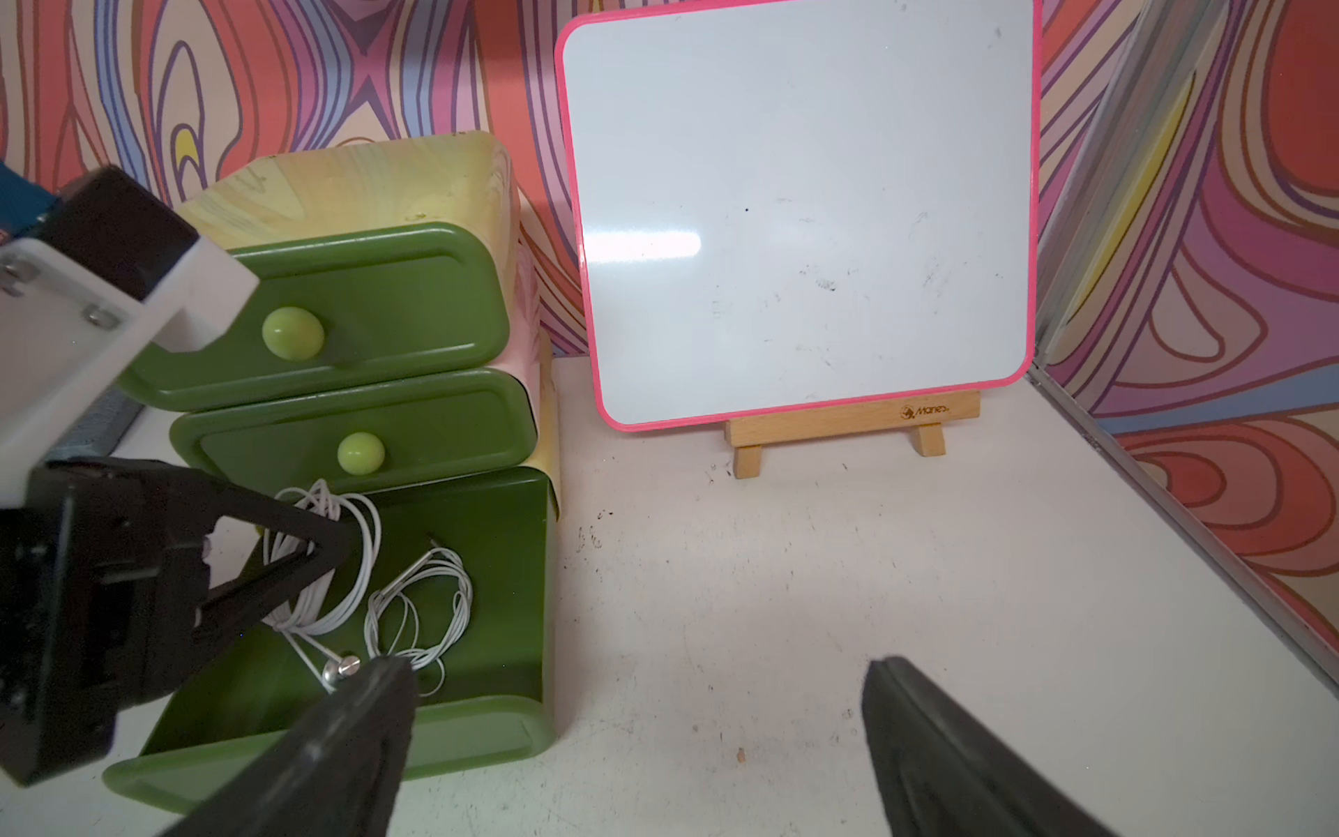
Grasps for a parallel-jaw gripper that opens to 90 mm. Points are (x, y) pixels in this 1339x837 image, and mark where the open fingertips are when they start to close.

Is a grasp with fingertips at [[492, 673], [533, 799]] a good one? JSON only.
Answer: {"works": true}

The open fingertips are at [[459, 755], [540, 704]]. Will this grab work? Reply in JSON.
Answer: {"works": false, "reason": "too_narrow"}

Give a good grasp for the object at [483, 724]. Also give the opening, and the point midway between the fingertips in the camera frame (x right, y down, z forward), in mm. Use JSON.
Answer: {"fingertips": [[465, 679], [533, 791]], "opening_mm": 67, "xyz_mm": [-76, 148, 238]}

